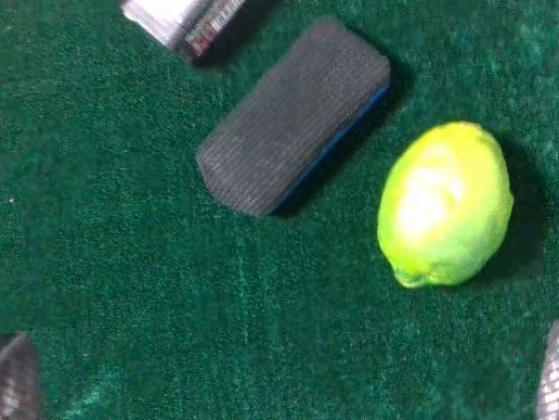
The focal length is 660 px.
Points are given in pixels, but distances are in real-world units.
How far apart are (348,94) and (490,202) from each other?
0.311 ft

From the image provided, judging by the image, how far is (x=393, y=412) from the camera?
37.5 centimetres

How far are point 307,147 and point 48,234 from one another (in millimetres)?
177

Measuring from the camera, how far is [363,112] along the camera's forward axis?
0.373 metres

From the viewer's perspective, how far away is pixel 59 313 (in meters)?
0.412

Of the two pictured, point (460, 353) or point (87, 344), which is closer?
point (460, 353)

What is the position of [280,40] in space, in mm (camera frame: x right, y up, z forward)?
(0, 100, 392)

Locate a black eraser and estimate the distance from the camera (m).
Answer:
(293, 121), 0.360 m

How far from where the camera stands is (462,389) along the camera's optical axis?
369 mm

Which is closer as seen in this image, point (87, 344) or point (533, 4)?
point (533, 4)

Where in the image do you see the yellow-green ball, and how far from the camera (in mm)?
[446, 207], 314 mm

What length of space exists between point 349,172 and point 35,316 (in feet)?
0.707

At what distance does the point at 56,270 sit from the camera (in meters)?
0.413

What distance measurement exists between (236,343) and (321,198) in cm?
10.0

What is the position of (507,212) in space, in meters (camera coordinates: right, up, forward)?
(0.111, -0.001, 0.326)

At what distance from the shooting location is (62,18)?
417 millimetres

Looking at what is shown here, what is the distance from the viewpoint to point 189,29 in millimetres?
365

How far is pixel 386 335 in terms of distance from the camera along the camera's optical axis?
0.377 m
